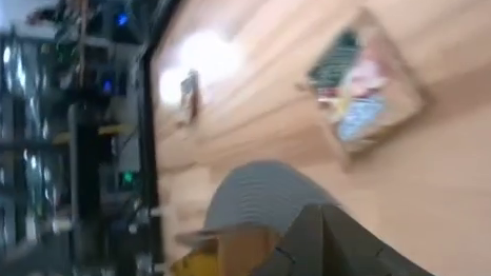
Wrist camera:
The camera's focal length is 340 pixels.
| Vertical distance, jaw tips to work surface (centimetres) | 7.6 |
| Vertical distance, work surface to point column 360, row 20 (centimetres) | 0.0 |
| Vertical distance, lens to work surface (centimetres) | 14.2 |
